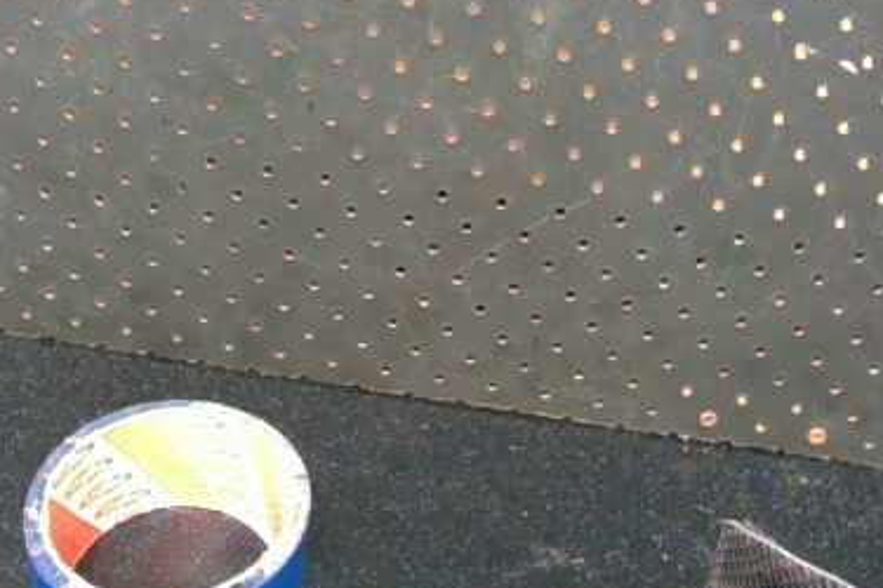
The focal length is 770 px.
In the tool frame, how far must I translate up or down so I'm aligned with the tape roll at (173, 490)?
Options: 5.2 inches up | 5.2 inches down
5.2 inches down
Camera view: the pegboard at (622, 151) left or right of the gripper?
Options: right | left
right
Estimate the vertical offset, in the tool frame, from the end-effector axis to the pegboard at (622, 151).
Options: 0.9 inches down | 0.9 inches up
0.9 inches down
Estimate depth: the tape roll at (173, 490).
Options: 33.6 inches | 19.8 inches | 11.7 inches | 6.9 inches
11.7 inches
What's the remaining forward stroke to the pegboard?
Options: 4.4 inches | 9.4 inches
9.4 inches
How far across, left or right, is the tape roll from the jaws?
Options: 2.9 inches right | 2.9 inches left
2.9 inches left
